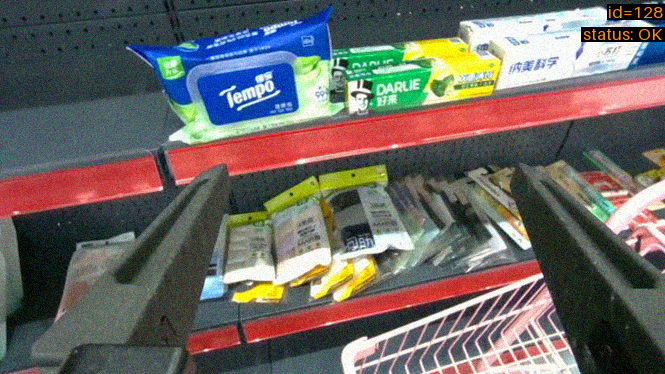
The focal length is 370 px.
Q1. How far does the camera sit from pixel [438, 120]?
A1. 43.7 cm

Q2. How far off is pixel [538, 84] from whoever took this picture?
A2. 46.9 cm

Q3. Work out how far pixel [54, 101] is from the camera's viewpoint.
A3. 49.7 cm

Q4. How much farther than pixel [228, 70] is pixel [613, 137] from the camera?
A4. 63.4 cm

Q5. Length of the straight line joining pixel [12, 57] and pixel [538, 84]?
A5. 76.3 cm

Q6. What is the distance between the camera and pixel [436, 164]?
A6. 87.4 cm

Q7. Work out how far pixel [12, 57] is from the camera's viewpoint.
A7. 58.2 cm

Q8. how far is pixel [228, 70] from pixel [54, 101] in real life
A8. 30.5 cm

